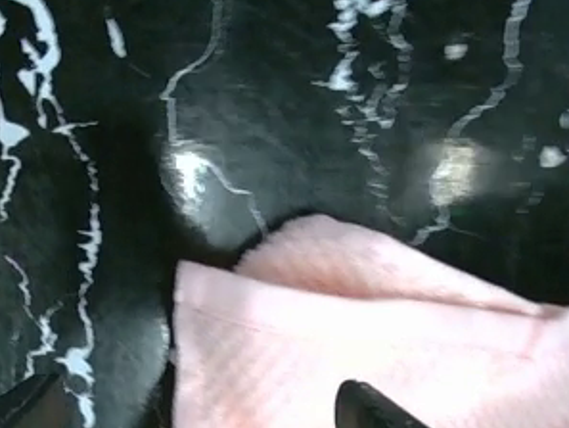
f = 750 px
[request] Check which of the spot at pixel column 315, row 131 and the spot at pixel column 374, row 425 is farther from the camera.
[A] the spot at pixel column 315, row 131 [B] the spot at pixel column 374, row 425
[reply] [A]
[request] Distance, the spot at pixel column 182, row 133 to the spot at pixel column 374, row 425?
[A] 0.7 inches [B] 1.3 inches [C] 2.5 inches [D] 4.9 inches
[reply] [D]
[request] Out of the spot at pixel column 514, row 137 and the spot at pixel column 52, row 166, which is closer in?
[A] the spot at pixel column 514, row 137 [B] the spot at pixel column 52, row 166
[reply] [B]
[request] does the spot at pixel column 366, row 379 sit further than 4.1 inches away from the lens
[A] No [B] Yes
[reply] [B]
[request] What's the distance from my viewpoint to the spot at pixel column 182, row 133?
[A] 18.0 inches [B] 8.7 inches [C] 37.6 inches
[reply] [B]
